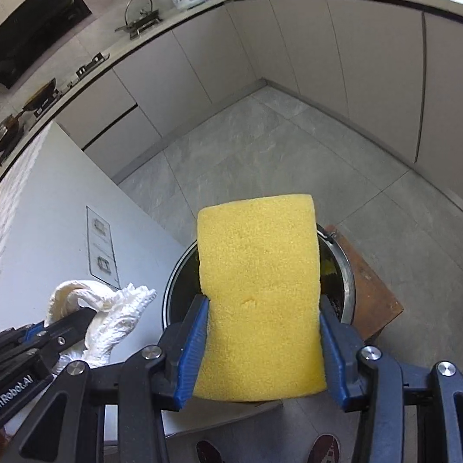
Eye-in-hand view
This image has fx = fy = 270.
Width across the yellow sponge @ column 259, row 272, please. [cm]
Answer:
4.4
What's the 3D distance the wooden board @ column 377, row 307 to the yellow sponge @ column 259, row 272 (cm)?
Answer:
44.0
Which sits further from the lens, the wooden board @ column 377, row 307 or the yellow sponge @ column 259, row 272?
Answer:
wooden board
